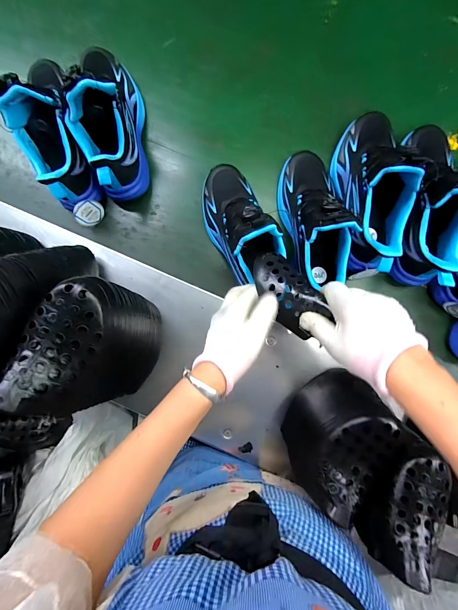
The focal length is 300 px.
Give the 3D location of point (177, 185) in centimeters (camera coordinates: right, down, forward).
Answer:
(-9.1, -21.3, 53.4)

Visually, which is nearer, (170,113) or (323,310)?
(323,310)

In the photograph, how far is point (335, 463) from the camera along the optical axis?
1.218 feet

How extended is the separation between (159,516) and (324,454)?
0.221m

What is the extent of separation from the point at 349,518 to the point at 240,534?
0.147 meters

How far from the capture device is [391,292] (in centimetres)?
56.9

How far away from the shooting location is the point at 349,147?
0.486 meters

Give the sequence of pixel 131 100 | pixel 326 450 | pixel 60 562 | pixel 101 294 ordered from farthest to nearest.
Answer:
1. pixel 131 100
2. pixel 326 450
3. pixel 101 294
4. pixel 60 562

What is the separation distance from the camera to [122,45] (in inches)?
20.81

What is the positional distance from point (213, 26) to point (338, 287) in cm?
53.8

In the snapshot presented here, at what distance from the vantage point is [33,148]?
460 mm

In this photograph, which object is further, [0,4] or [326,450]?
[0,4]

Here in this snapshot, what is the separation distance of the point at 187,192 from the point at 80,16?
0.362m

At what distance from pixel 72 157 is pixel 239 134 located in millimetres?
284

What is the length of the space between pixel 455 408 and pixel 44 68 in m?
0.713

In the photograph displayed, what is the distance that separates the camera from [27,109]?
434mm

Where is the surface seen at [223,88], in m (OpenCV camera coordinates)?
(-0.010, -0.385, 0.533)

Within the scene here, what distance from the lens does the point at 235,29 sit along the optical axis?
527mm

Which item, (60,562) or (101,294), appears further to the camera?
(101,294)

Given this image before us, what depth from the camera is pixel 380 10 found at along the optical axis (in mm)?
532

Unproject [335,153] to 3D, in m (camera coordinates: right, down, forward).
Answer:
(0.182, -0.259, 0.510)

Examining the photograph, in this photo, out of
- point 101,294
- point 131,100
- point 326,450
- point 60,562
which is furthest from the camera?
point 131,100

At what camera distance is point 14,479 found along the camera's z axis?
49.0 centimetres
